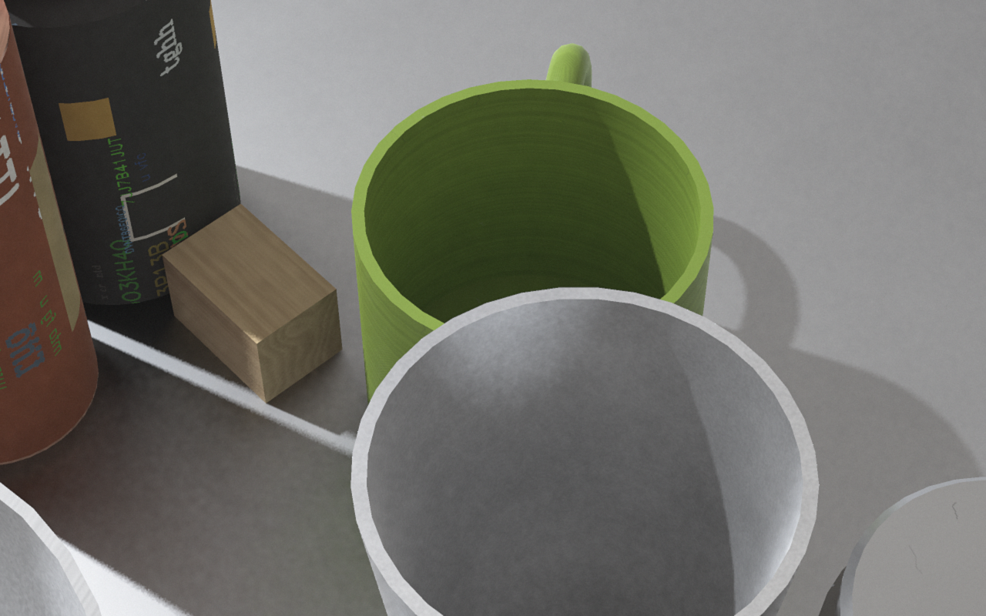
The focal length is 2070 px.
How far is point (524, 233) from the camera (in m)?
0.555
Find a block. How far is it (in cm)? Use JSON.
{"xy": [253, 302], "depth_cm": 53.5}
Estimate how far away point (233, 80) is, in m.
0.621
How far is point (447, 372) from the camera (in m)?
0.423
